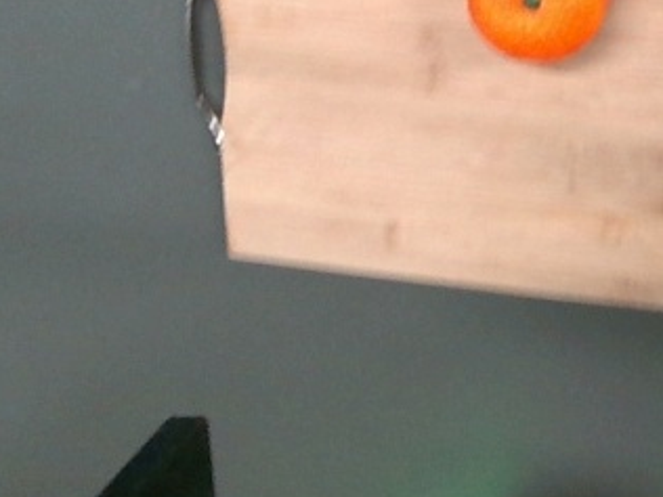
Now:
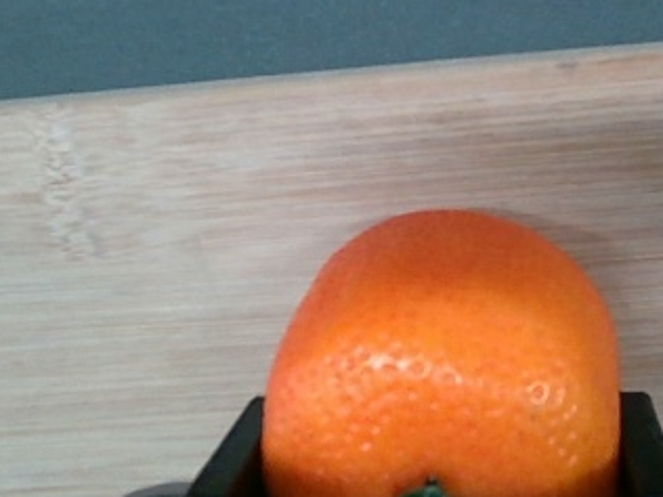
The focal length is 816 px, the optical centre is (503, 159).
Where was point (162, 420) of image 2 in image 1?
out of view
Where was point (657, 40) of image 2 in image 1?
out of view
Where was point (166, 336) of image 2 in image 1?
out of view
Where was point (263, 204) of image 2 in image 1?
out of view
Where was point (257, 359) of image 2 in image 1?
out of view
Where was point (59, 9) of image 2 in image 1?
out of view
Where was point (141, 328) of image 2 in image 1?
out of view
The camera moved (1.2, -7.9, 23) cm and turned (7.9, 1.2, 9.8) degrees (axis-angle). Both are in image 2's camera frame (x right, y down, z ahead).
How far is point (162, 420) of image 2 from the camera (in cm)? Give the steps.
In image 1: out of view, so can't triangulate
Depth by eye ≈ 18.7 cm
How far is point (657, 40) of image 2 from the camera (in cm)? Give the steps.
In image 1: out of view, so can't triangulate
Depth by eye ≈ 17.5 cm
